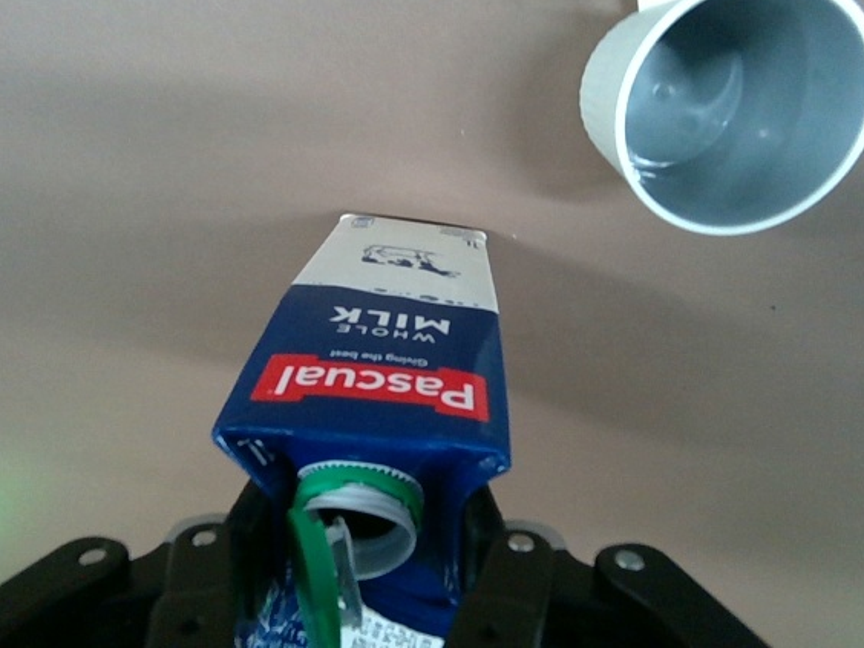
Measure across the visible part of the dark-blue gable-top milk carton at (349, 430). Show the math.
True span ≈ 6.4 cm
Endpoints: (213, 434), (507, 426)
Span in pixels = √((507 - 213)² + (434 - 426)²) = 294 px
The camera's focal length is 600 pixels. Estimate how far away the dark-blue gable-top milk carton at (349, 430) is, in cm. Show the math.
Depth = focal length · true span / span in pixels = 600 · 6.4 / 294 = 13.1 cm
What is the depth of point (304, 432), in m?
0.124
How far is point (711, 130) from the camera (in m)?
0.275
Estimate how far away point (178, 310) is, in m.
0.350
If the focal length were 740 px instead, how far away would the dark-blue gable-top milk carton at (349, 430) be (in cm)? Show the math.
Depth = focal length · true span / span in pixels = 740 · 6.4 / 294 = 16.1 cm
